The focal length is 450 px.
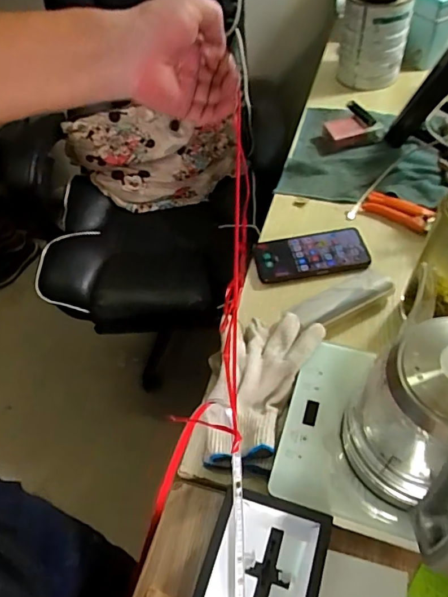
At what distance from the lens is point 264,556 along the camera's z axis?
425 millimetres

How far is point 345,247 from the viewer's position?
66.8cm

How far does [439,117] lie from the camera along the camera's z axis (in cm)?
84.4

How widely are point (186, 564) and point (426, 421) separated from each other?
0.29 metres

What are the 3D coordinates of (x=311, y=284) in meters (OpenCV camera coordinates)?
(0.123, -0.019, 0.634)

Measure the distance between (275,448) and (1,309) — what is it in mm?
1453

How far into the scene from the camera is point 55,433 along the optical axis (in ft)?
4.50

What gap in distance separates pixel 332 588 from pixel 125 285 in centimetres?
80.4

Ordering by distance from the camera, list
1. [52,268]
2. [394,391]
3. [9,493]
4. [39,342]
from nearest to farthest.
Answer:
1. [394,391]
2. [9,493]
3. [52,268]
4. [39,342]

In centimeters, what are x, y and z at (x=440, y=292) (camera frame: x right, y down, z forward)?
(25.3, -0.7, 52.5)

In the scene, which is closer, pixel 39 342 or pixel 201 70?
pixel 201 70

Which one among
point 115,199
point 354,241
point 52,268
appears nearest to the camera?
point 354,241

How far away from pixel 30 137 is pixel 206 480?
3.897 feet

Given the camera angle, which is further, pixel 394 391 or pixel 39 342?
pixel 39 342

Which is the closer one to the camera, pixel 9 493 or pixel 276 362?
pixel 9 493

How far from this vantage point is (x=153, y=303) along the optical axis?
103.5 centimetres

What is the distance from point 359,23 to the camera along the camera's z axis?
0.90 metres

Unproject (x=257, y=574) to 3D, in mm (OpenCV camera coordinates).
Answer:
(32, 265, 416)

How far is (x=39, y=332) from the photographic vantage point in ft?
5.22

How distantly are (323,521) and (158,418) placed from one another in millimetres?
1012

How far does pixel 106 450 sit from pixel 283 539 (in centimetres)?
101.6

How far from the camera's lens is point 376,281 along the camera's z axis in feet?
1.97

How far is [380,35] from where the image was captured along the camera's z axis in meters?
0.89
